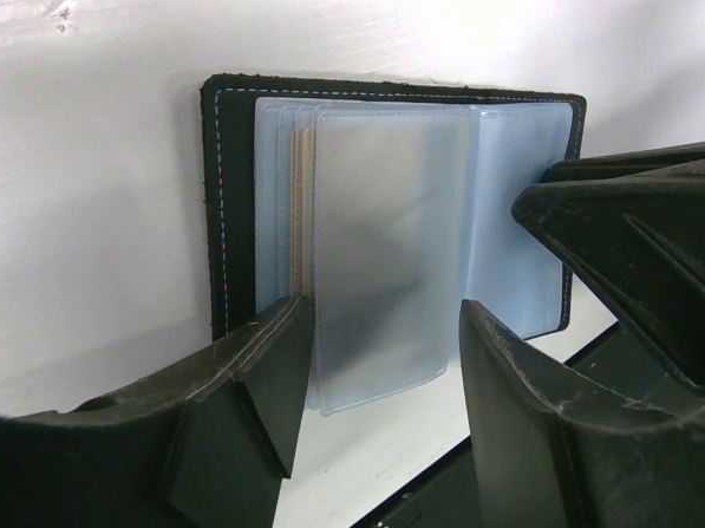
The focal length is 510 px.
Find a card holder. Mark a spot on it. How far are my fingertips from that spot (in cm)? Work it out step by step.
Where the fingertips would meet: pixel (383, 307), depth ≈ 14.9 cm
Card holder: pixel (425, 152), depth ≈ 16.0 cm
Ahead = object depth − fingertip depth = 16.0 − 14.9 = 1.1 cm
Right of the fingertips ≈ 1.3 cm
Down from the fingertips ≈ -4.7 cm
Total distance = √(ahead² + right² + down²) = √(1.1² + 1.3² + (-4.7)²) = 5.0 cm
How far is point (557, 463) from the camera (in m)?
0.053
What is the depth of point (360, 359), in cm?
17.1
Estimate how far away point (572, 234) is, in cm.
16.5
